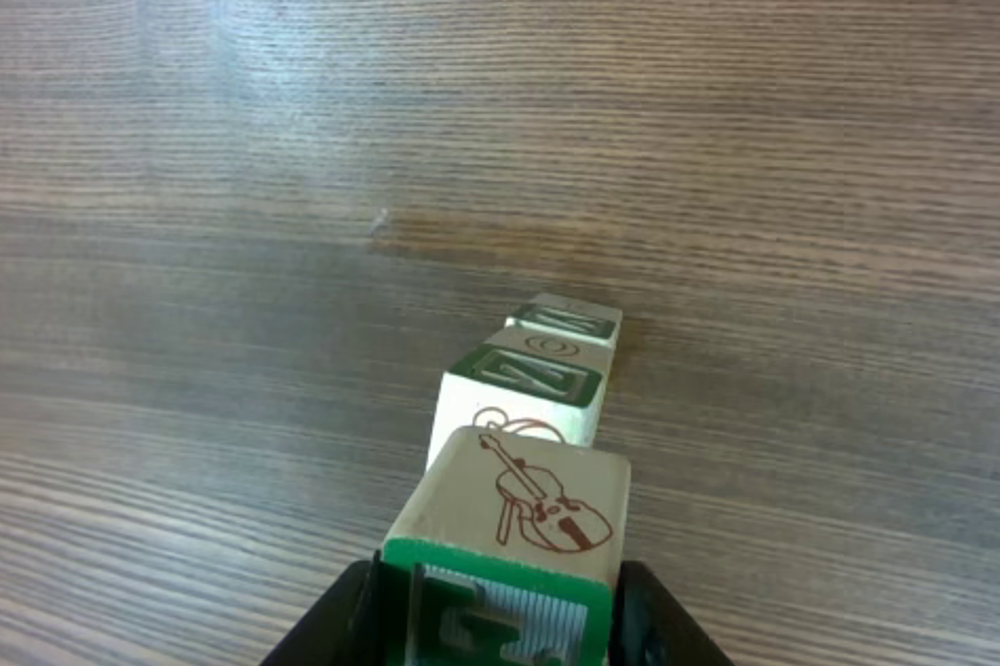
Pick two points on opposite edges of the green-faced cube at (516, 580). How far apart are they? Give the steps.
Actual span: about 3.0 cm
Endpoints: (382, 558), (613, 597)
Span in pixels = sqrt((613 - 382)^2 + (597 - 558)^2) = 234 px
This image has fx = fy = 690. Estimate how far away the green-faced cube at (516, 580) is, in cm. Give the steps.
Depth = focal length * actual span / span in pixels = 690 * 3.0 / 234 = 8.8 cm
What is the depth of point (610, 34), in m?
0.230
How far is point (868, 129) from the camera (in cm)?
21.6
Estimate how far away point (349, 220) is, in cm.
26.7
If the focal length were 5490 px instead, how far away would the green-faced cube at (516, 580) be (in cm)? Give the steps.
Depth = focal length * actual span / span in pixels = 5490 * 3.0 / 234 = 70.4 cm
